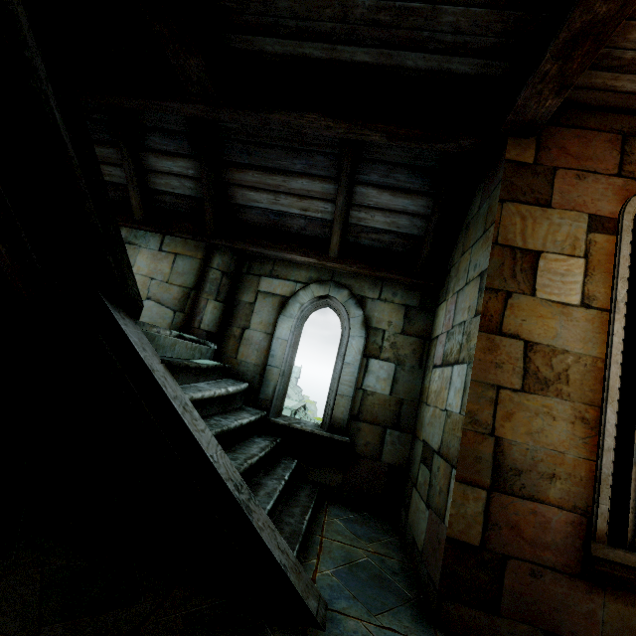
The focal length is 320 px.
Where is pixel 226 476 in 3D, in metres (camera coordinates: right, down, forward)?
(-0.70, 1.20, 2.41)

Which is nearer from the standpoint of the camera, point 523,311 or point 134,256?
point 523,311

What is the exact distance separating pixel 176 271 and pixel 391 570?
4581 millimetres

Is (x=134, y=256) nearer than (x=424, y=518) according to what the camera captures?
No

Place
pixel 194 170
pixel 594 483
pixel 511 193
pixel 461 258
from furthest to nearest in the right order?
1. pixel 194 170
2. pixel 461 258
3. pixel 511 193
4. pixel 594 483

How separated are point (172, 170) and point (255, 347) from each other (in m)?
2.80

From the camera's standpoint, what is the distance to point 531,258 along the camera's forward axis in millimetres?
2859

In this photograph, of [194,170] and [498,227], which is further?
[194,170]

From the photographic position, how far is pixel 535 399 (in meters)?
2.64

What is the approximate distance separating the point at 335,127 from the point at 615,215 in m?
2.82

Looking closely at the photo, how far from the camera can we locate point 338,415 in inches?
175

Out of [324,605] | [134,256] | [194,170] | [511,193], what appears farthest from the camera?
[134,256]

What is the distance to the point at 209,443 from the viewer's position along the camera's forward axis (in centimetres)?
254

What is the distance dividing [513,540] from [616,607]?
796 millimetres

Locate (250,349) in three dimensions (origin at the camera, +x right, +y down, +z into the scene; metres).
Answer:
(-1.01, 0.47, 4.77)

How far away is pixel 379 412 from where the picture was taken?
4434 mm

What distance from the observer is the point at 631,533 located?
241 cm

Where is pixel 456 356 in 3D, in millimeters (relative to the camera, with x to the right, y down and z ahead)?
(1403, 387, 3219)

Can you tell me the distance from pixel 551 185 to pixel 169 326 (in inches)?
192

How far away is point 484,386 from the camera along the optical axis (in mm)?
2701

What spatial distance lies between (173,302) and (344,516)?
3.75 m

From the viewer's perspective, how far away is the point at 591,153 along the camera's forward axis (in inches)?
118

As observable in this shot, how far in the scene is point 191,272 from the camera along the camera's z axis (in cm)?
481
